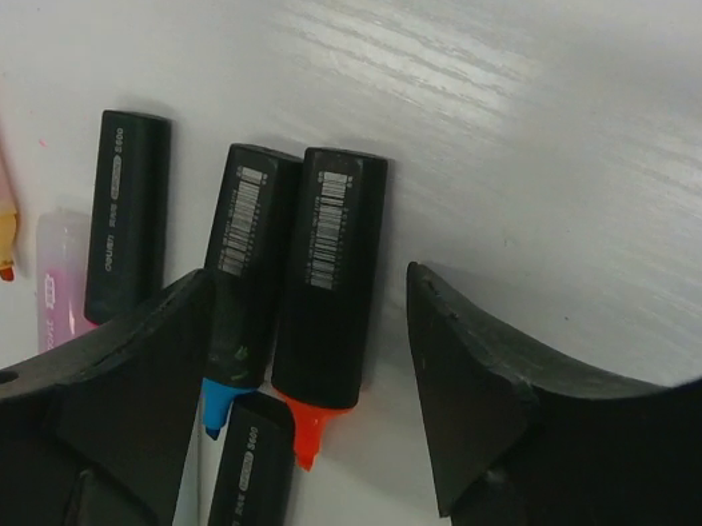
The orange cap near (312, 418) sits 4.3 centimetres from the gripper's fingertips.
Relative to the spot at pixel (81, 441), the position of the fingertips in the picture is higher.
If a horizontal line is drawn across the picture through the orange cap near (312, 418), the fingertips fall above it.
